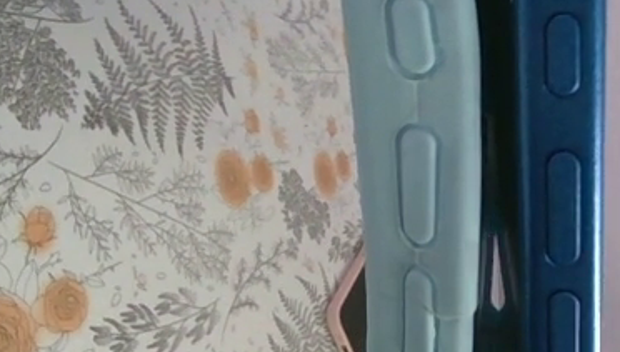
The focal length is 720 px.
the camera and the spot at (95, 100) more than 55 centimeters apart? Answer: No
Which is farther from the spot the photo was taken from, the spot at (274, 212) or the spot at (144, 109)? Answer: spot at (274, 212)
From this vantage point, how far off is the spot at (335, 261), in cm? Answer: 63.5
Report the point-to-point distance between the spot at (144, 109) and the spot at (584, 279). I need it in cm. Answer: 39.2
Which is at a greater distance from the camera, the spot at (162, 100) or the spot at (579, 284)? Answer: spot at (162, 100)
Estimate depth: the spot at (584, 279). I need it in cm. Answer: 8.0
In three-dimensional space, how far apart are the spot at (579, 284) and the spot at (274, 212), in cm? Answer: 48.2
